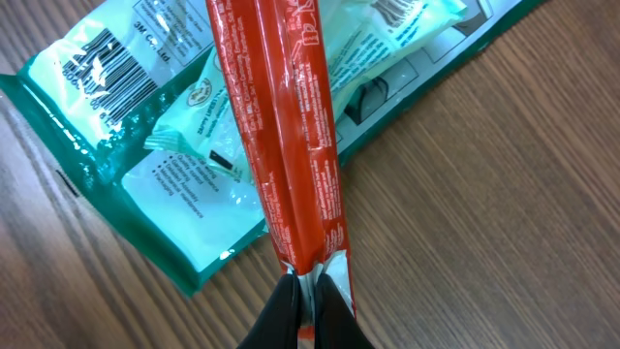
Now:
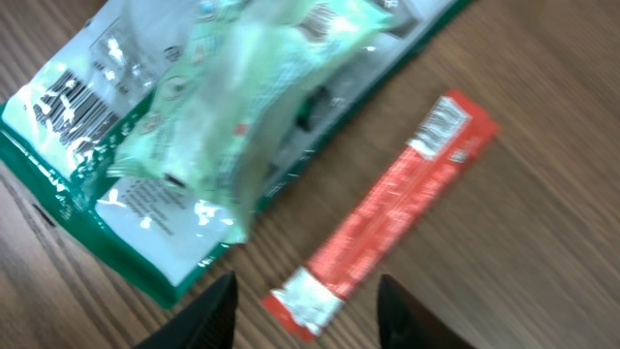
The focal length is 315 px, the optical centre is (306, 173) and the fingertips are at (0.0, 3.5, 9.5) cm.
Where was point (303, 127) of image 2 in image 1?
[354, 118]
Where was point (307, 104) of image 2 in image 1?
[360, 94]
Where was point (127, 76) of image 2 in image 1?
[170, 41]
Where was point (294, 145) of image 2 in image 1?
[343, 137]
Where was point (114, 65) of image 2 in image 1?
[158, 28]
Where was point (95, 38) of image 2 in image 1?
out of view
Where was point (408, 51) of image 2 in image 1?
[472, 48]
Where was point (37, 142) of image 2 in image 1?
[65, 104]
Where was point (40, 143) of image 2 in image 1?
[68, 105]
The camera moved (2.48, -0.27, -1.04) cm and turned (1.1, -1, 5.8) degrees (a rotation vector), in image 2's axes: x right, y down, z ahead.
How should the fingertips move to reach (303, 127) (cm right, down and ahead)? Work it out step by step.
Match in image 1: (354, 118)
Lens distortion: small
Without the rotation = (354, 118) rotated by (-1.1, 1, -5.8) degrees = (354, 119)
Parallax in x = 354 - 303 = 51 px
Pixels from centre = 354 - 306 = 48 px
Depth = (focal length × move right - pixels from centre × move ahead) / parallax = (315 × 2.48 - 48 × (-1.04)) / 51 = (781.2 - (-49.92)) / 51 = 831.12 / 51 = 16.3 cm
Right of the camera = (x - centre x) × depth / focal length = (303 - 306) × 16.3 / 315 = -0.2 cm
Down from the camera = (y - centre y) × depth / focal length = (127 - 173) × 16.3 / 315 = -2.4 cm
From the fingertips = (right, down, depth) - fingertips = (-0.2, -2.4, 16.3) - (0.0, 3.5, 9.5) = (-0.2, -5.9, 6.8) cm
Between the fingers? no
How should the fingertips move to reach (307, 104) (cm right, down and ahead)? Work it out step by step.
Match in image 1: (360, 94)
Lens distortion: small
Without the rotation = (360, 94) rotated by (-1.1, 1, -5.8) degrees = (357, 95)
Parallax in x = 357 - 307 = 50 px
Pixels from centre = 357 - 306 = 51 px
Depth = (focal length × move right - pixels from centre × move ahead) / parallax = (315 × 2.48 - 51 × (-1.04)) / 50 = (781.2 - (-53.04)) / 50 = 834.24 / 50 = 16.7 cm
Right of the camera = (x - centre x) × depth / focal length = (307 - 306) × 16.7 / 315 = 0.1 cm
Down from the camera = (y - centre y) × depth / focal length = (104 - 173) × 16.7 / 315 = -3.7 cm
From the fingertips = (right, down, depth) - fingertips = (0.1, -3.7, 16.7) - (0.0, 3.5, 9.5) = (0.1, -7.2, 7.2) cm
Between the fingers? no
